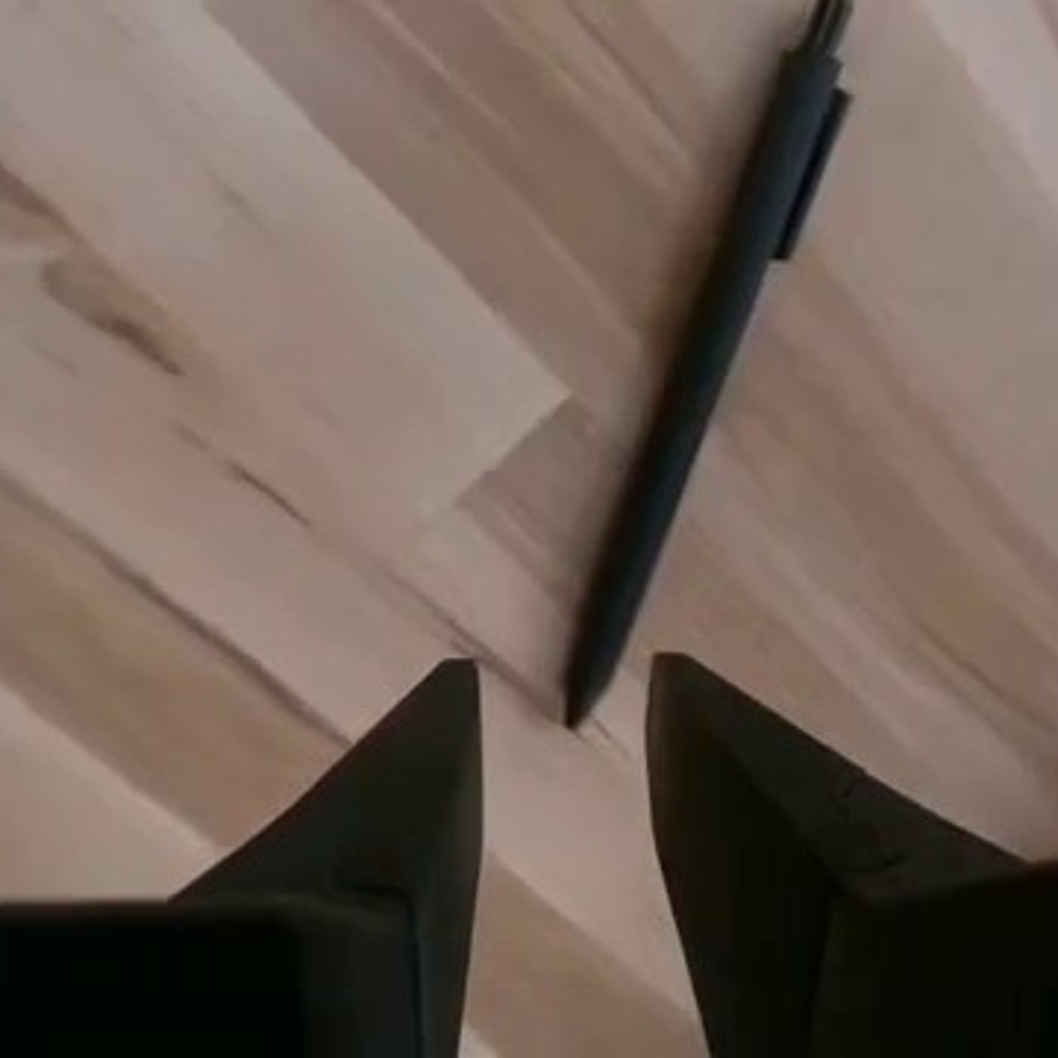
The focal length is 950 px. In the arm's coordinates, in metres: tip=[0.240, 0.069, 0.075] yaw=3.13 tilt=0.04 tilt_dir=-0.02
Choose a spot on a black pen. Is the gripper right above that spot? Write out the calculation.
Black pen: at (692, 392)
Spot straight below the gripper: (542, 472)
Gap right in the picture: about 0.027 m
Gap up in the picture: about 0.017 m
Picture right, in the arm's axes = (cos(yaw), sin(yaw)) = (cos(3.13), sin(3.13)) = (-1.000, 0.012)
Picture up, in the arm's axes = (-sin(yaw), cos(yaw)) = (-0.012, -1.000)
Move = gap right * picture right + gap up * picture up = 0.027 * (-1.000, 0.012) + 0.017 * (-0.012, -1.000) = (-0.027, -0.017) m
Target = tip + move = (0.240, 0.069) + (-0.027, -0.017) = (0.213, 0.052) m
Length of the move = sqrt((-0.027)^2 + (-0.017)^2) = 0.032 m
Lined up (within 0.02 m)? 0.032 >= 0.02, so no
